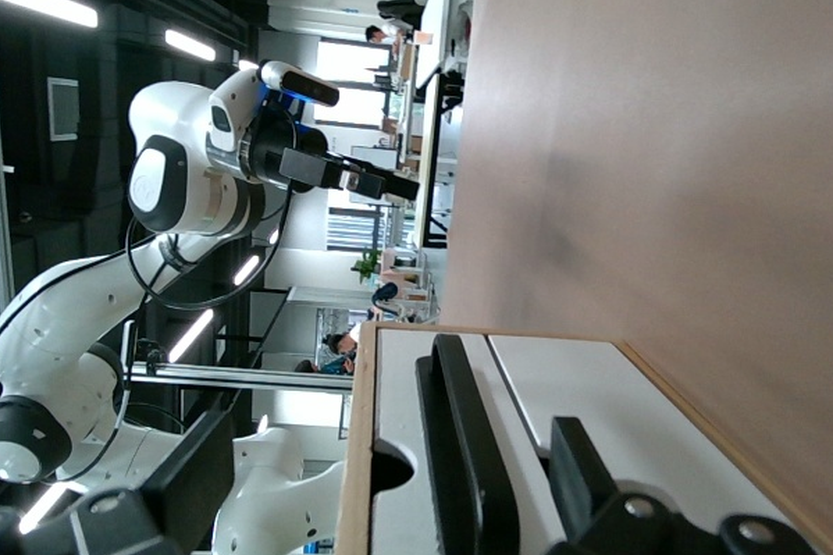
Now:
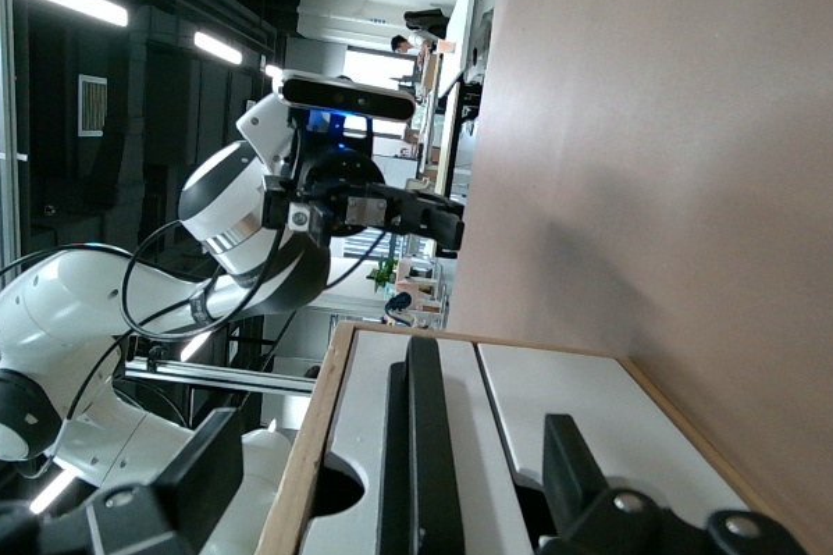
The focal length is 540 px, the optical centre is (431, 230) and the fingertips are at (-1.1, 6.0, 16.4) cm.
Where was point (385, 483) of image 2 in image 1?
[433, 460]
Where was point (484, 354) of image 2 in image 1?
[495, 344]
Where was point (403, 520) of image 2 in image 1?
[460, 488]
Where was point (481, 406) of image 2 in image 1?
[500, 392]
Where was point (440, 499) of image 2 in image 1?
[492, 467]
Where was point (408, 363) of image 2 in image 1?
[437, 358]
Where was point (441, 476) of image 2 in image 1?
[488, 451]
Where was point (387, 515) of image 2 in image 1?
[440, 485]
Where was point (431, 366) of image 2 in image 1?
[460, 361]
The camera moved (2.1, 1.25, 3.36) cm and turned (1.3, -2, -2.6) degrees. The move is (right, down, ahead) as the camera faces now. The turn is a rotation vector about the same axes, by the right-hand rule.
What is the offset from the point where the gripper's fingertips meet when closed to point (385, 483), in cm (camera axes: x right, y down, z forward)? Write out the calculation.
Same point in image 1: (433, 460)
Lens distortion: small
Corrected for the turn = (433, 460) rotated by (-1.3, 2, 2.6) degrees = (441, 475)
Disparity in x = 441 − 385 = 56 px
Pixels from centre = 441 − 431 = 10 px
Depth = (focal length × move right − pixels from centre × move ahead) / disparity = (540 × 2.1 − 10 × 3.36) / 56 = (1134 − 33.6) / 56 = 1100.4 / 56 = 19.7 cm
Right of the camera = (x − centre x) × depth / focal length = (385 − 431) × 19.7 / 540 = -1.7 cm
Down from the camera = (y − centre y) × depth / focal length = (483 − 230) × 19.7 / 540 = 9.2 cm
Offset = (right, down, depth) − fingertips = (-1.7, 9.2, 19.7) − (-1.1, 6.0, 16.4) = (-0.6, 3.2, 3.3) cm
Between the fingers? no
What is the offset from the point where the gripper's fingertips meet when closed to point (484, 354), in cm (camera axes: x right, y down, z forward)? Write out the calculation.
Same point in image 1: (495, 344)
Lens distortion: small
Corrected for the turn = (495, 344) rotated by (-1.3, 2, 2.6) degrees = (509, 361)
Disparity in x = 509 − 484 = 25 px
Pixels from centre = 509 − 431 = 78 px
Depth = (focal length × move right − pixels from centre × move ahead) / disparity = (540 × 2.1 − 78 × 3.36) / 25 = (1134 − 262.08) / 25 = 871.92 / 25 = 34.9 cm
Right of the camera = (x − centre x) × depth / focal length = (484 − 431) × 34.9 / 540 = 3.4 cm
Down from the camera = (y − centre y) × depth / focal length = (354 − 230) × 34.9 / 540 = 8.0 cm
Offset = (right, down, depth) − fingertips = (3.4, 8.0, 34.9) − (-1.1, 6.0, 16.4) = (4.5, 2.0, 18.5) cm
Between the fingers? no
